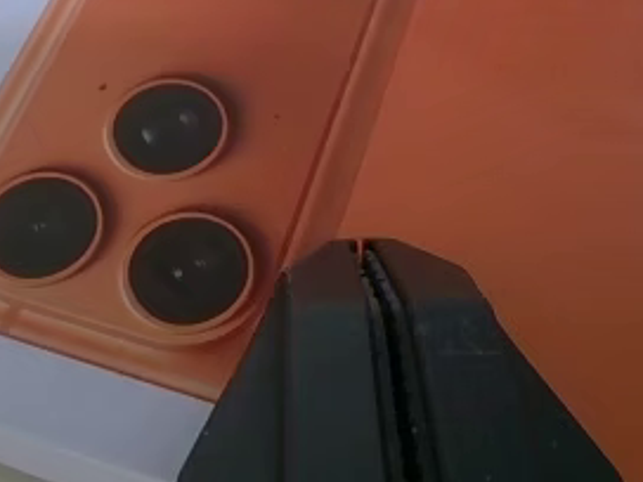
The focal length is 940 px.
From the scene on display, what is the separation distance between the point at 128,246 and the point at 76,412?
0.020 meters

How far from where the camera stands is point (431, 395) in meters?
0.068

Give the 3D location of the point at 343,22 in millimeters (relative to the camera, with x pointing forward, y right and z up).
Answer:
(127, 3, 30)

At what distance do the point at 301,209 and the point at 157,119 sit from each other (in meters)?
0.023

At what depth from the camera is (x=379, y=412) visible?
6.8 centimetres

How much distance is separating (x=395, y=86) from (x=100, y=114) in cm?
3.9

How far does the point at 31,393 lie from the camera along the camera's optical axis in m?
0.106

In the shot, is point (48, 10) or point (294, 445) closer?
point (294, 445)

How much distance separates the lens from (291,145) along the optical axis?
11.8 centimetres

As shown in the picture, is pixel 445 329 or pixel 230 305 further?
pixel 230 305

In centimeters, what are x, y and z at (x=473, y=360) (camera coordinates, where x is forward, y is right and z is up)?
(7.1, 1.1, -0.9)

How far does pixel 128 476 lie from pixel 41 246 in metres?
0.029

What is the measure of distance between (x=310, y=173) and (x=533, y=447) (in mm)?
58

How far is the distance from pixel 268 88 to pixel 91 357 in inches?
1.65

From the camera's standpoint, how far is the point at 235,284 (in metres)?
0.110

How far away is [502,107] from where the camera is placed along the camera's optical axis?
0.395ft

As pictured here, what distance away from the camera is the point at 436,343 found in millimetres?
72

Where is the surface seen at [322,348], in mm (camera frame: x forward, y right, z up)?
(73, 0, -8)

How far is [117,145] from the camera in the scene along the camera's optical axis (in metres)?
0.118

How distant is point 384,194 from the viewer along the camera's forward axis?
116mm
